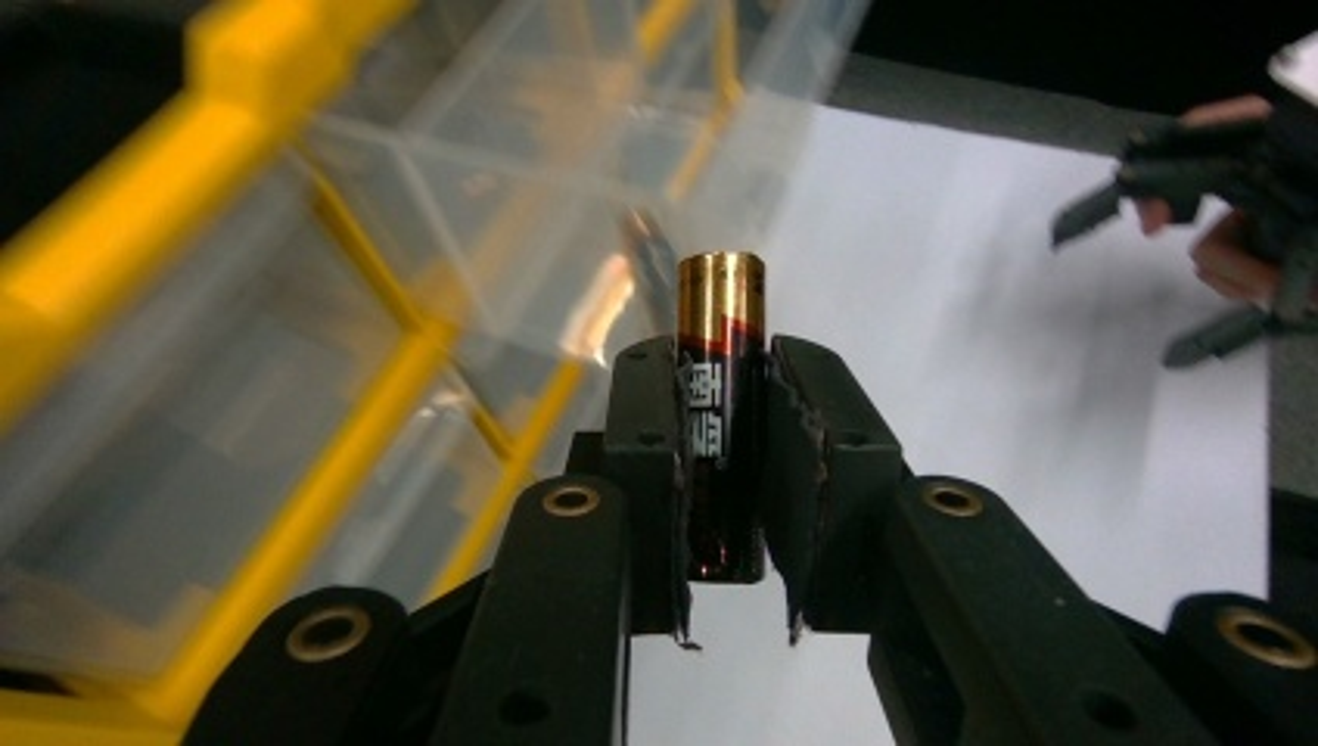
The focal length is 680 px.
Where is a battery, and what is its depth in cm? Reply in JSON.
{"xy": [719, 278], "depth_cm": 9.0}
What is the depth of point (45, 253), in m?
0.113
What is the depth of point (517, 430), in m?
0.291
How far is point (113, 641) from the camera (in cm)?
15.1
